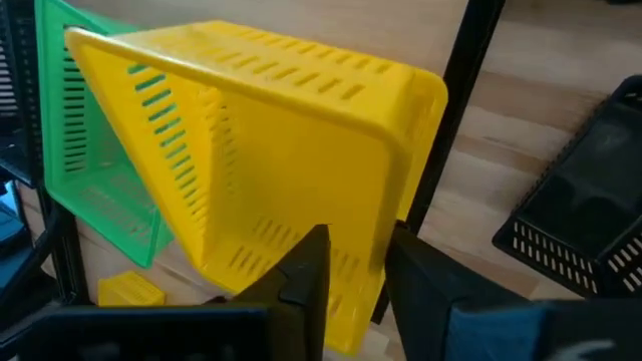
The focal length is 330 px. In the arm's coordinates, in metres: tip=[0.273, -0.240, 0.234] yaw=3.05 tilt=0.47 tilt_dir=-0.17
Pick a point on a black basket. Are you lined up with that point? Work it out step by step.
Black basket: at (569, 232)
Going straight down, the gripper lands at: (449, 129)
Gap right in the picture ≈ 0.114 m
Gap up in the picture ≈ -0.086 m
Picture right, in the arm's axes = (cos(yaw), sin(yaw)) = (cos(3.05), sin(3.05)) = (-0.996, 0.091)
Picture up, in the arm's axes = (-sin(yaw), cos(yaw)) = (-0.091, -0.996)
Move = gap right * picture right + gap up * picture up = 0.114 * (-0.996, 0.091) + (-0.086) * (-0.091, -0.996) = (-0.106, 0.096) m
New position = tip + move = (0.273, -0.240) + (-0.106, 0.096) = (0.167, -0.144) m
Length of the move = sqrt((-0.106)^2 + 0.096^2) = 0.143 m
Lined up (within 0.02 m)? 0.143 >= 0.02, so no
